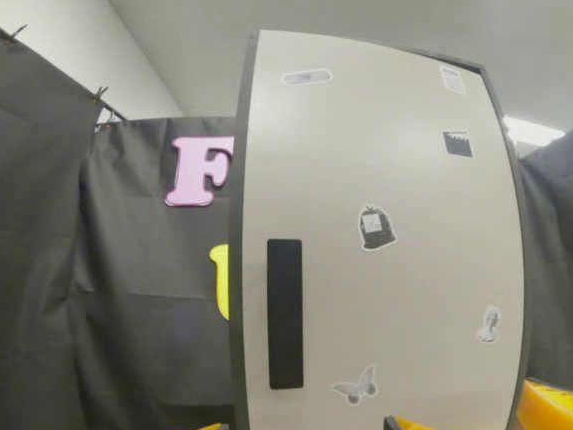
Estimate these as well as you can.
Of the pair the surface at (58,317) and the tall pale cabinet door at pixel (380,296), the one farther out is the surface at (58,317).
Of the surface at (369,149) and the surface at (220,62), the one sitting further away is the surface at (220,62).
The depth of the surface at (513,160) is 35.6 centimeters.
